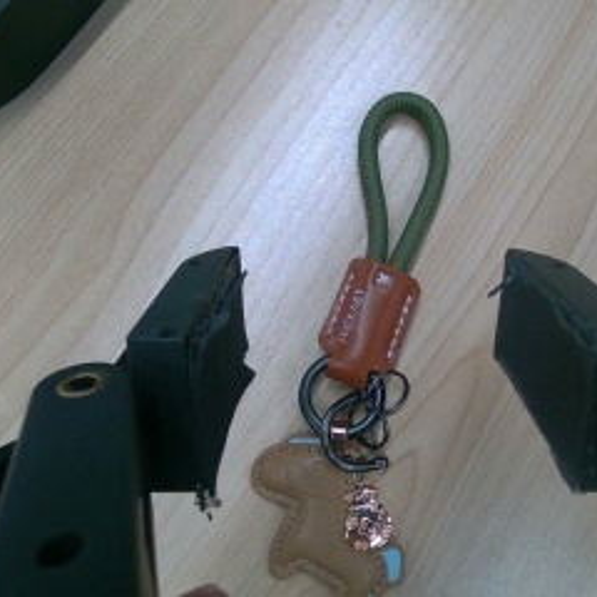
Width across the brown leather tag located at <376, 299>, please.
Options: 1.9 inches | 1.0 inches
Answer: 1.0 inches
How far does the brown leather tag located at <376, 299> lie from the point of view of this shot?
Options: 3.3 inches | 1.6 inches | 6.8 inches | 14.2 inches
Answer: 6.8 inches
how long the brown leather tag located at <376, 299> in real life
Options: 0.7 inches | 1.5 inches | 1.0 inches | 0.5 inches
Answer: 1.5 inches
